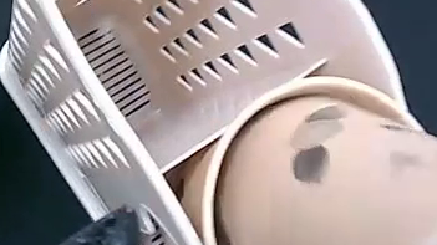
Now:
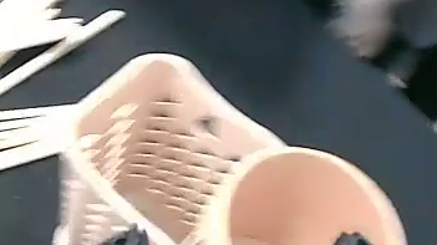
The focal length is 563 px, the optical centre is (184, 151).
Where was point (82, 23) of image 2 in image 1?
out of view
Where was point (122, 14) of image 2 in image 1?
out of view
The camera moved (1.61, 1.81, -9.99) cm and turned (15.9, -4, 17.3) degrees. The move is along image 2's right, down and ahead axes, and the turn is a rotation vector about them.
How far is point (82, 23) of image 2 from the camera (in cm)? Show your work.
Match in image 1: out of view, so can't triangulate
Estimated depth ≈ 45.5 cm
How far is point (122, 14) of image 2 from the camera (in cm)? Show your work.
Match in image 1: out of view, so can't triangulate
Estimated depth ≈ 46.8 cm
